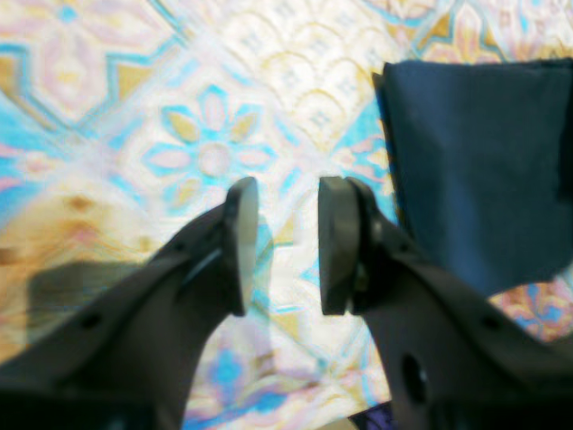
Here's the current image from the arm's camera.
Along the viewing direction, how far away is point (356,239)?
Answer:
Around 8.9 cm.
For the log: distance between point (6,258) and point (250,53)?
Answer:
Around 14.6 cm.
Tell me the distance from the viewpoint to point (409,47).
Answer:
Around 21.2 cm.
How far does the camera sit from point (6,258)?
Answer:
Around 13.6 cm.
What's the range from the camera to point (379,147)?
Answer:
Around 20.2 cm.
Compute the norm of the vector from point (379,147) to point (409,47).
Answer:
Around 7.3 cm.
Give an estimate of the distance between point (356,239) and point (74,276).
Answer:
Around 12.6 cm.
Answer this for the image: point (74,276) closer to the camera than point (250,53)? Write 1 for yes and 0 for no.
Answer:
1
